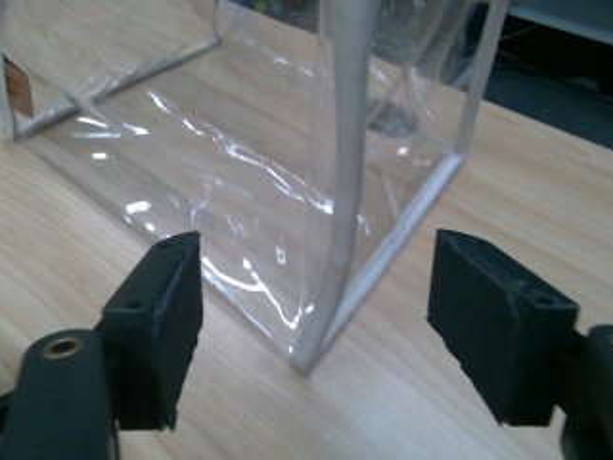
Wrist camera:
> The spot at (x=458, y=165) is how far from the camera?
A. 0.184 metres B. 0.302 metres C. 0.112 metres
B
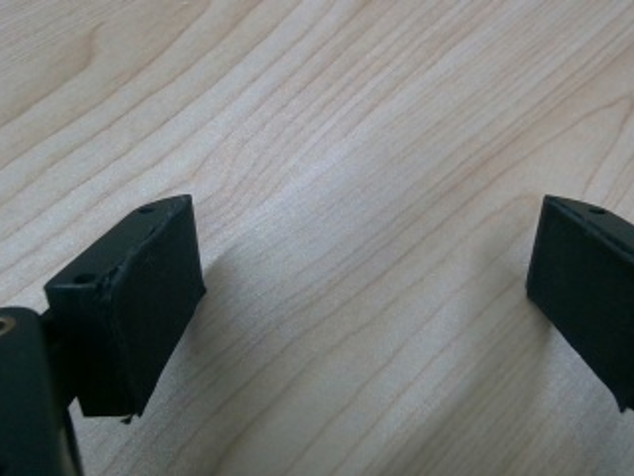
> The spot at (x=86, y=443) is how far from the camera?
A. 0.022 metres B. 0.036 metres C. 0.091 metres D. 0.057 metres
C
